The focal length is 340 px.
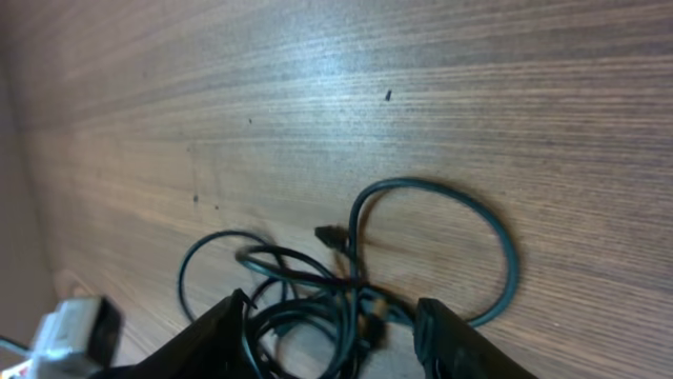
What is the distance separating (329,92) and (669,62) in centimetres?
16.8

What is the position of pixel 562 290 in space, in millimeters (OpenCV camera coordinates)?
(117, 52, 173)

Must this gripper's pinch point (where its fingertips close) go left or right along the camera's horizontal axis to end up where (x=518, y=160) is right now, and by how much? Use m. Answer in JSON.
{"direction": "right", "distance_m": 0.095}

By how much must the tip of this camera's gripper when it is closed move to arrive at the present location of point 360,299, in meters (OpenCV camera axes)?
(0.020, 0.045, 0.150)

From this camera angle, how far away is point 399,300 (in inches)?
9.14

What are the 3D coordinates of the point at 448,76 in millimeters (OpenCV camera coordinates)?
(63, -61, 185)

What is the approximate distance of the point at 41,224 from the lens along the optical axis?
734 mm

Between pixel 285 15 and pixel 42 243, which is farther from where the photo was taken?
pixel 42 243

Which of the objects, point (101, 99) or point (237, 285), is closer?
point (237, 285)

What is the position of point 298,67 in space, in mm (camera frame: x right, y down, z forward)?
(-25, -86, 244)

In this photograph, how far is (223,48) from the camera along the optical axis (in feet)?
0.940

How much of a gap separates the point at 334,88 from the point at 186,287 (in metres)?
0.307

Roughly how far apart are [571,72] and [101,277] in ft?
2.244

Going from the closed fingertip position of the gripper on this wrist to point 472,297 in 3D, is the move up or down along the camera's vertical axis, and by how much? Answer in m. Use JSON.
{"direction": "down", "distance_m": 0.030}

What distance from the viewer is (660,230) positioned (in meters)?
0.146

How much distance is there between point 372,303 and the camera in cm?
24.2

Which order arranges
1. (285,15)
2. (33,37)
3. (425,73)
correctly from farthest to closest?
(33,37) > (285,15) > (425,73)

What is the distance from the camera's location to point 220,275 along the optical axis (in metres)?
0.355

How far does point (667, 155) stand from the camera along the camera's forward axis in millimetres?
141

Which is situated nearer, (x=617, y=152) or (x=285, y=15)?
(x=617, y=152)

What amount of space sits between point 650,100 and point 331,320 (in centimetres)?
22.7

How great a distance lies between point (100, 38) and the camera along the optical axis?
41.1cm

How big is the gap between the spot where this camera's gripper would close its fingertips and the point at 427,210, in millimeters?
129

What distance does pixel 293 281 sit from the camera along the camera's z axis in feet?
0.894

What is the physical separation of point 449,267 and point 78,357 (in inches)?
9.27

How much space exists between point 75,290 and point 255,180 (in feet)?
2.073

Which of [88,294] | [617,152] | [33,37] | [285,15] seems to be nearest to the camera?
[617,152]
